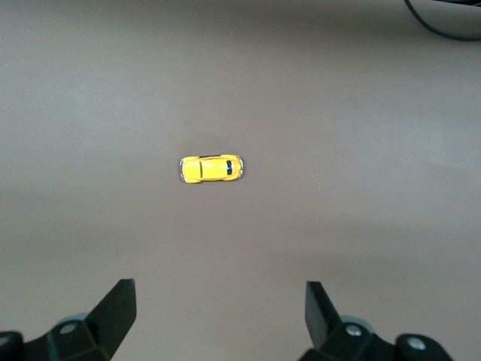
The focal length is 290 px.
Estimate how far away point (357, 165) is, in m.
0.535
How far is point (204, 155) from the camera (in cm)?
53.5
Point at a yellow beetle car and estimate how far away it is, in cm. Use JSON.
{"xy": [224, 167], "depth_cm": 50.7}
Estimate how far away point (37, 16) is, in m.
0.512
